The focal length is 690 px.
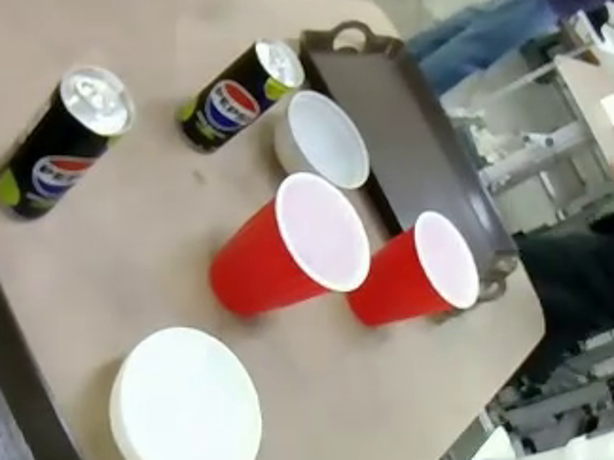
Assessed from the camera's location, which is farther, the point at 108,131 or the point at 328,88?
the point at 328,88

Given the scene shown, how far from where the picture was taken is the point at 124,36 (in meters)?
0.615

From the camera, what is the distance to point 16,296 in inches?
16.83

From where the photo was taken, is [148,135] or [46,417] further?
[148,135]

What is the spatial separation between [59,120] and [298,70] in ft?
0.805

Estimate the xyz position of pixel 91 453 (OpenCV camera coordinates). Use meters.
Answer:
(-0.142, 0.144, 0.417)

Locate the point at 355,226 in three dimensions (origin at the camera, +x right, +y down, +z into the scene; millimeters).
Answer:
(39, -3, 556)

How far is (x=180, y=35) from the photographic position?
2.215 ft

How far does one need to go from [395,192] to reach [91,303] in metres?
0.464

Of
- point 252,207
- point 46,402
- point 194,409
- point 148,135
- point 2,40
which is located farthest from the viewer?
point 252,207

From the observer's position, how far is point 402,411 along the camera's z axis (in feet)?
2.205

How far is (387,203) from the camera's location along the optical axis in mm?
785

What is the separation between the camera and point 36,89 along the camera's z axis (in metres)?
0.515

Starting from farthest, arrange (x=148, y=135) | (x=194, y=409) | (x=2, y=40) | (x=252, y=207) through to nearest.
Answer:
(x=252, y=207) → (x=148, y=135) → (x=2, y=40) → (x=194, y=409)

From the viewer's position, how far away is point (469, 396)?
77.8cm

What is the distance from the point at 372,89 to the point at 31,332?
24.41 inches

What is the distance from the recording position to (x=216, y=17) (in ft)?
2.408

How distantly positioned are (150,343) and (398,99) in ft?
2.097

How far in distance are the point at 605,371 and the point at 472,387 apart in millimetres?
2335

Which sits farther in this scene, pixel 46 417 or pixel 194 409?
pixel 194 409

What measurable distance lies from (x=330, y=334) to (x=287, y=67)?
250 millimetres

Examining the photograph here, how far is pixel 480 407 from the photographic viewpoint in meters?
0.785

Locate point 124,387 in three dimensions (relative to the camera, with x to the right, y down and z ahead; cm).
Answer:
(-11.2, 9.4, 40.2)
